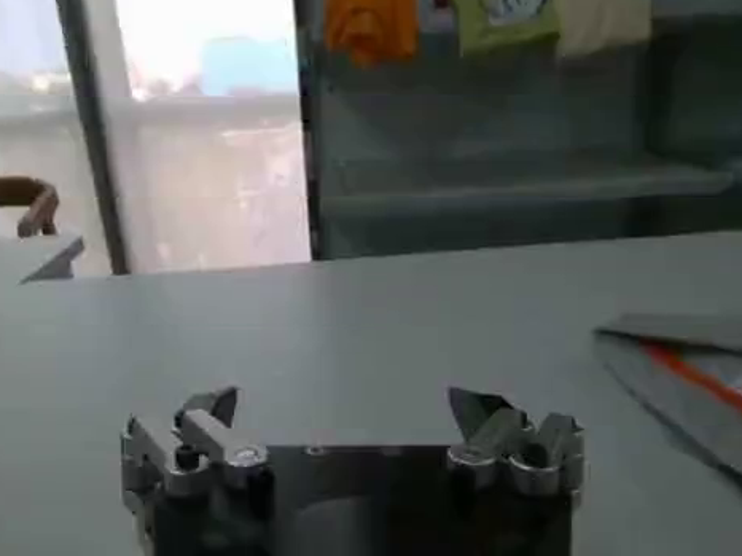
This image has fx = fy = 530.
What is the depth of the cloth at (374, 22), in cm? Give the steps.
Real size ≈ 17.7 cm
Opposite edges: (327, 22), (417, 22)
Size in pixels = 417 - 327 = 90 px
Distance from the camera = focal length × real size / size in pixels = 530 × 17.7 / 90 = 104.2 cm
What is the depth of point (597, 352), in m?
0.389
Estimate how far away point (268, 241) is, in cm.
180.3
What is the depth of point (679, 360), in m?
0.350
